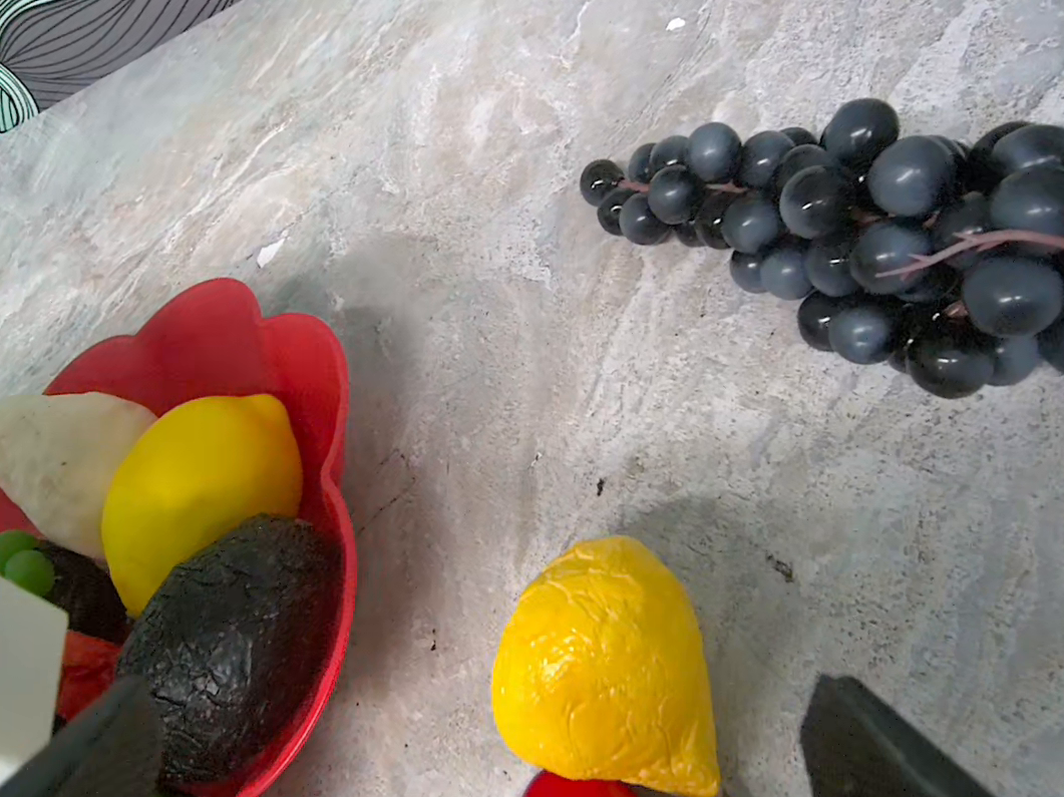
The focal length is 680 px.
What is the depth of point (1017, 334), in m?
0.153
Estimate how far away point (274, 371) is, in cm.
28.8
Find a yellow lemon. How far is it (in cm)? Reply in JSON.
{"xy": [602, 687], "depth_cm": 15.4}
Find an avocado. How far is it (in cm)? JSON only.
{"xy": [227, 650], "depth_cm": 20.2}
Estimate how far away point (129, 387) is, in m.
0.327
